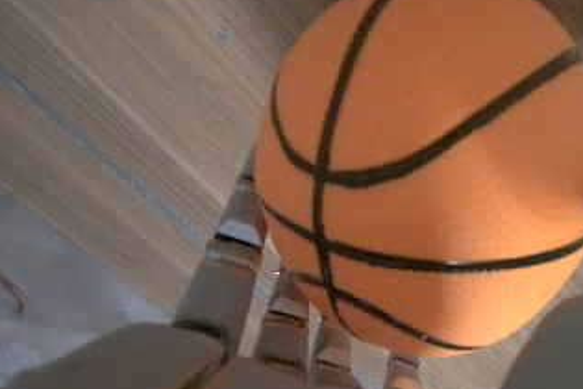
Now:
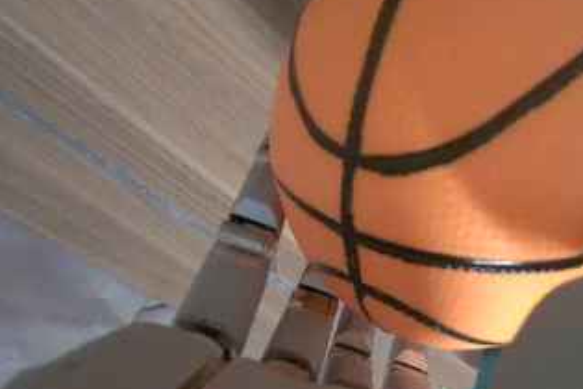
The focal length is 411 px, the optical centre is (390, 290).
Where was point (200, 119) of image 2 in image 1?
[237, 167]
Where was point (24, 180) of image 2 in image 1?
[71, 197]
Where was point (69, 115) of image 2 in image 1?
[120, 148]
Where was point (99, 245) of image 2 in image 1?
[128, 262]
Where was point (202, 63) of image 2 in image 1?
[245, 122]
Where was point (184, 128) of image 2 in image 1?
[221, 173]
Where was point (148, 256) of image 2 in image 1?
[173, 278]
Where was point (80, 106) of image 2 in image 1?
[131, 142]
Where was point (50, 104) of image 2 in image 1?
[105, 137]
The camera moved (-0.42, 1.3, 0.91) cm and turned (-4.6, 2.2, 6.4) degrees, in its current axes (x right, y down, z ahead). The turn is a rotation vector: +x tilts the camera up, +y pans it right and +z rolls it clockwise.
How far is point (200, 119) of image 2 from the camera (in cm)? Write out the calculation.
Same point in image 1: (237, 167)
Lens distortion: small, but non-square pixels can throw off triangulation
Depth ~ 26.3 cm
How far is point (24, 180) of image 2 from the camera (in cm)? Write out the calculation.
Same point in image 1: (71, 197)
Lens distortion: small, but non-square pixels can throw off triangulation
Depth ~ 40.5 cm
